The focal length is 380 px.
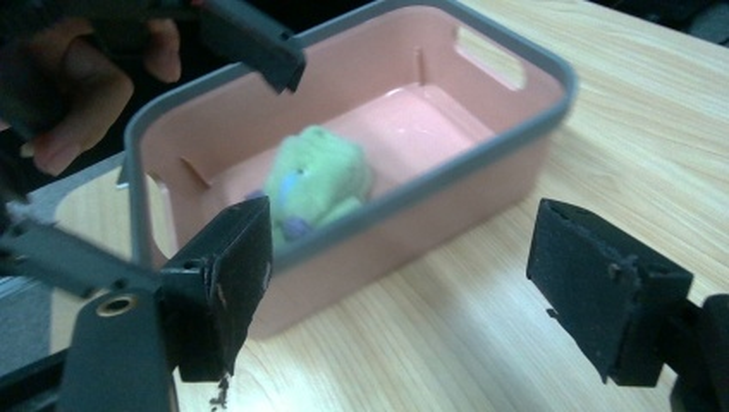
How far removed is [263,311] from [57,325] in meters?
0.197

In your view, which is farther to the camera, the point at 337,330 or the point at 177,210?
the point at 177,210

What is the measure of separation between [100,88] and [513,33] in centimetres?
24.1

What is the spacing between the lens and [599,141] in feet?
0.958

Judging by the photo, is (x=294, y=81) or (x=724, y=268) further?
(x=724, y=268)

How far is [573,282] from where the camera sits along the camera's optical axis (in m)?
0.080

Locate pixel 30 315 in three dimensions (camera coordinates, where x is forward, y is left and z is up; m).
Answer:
(1.056, 0.949, -0.312)

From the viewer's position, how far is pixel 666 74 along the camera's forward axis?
0.321 meters

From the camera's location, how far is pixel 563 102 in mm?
203

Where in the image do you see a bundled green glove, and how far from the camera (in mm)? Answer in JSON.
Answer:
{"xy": [318, 181], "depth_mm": 254}

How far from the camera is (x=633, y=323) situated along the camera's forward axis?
0.066m

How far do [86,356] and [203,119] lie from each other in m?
0.290

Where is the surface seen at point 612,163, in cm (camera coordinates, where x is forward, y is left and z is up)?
(27.7, -18.6, 3.1)

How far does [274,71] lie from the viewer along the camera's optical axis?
148mm

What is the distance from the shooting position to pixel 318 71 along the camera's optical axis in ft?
1.071

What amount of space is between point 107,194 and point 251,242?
0.368 meters

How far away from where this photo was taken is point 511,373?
20.7cm

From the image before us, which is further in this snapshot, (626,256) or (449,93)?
(449,93)
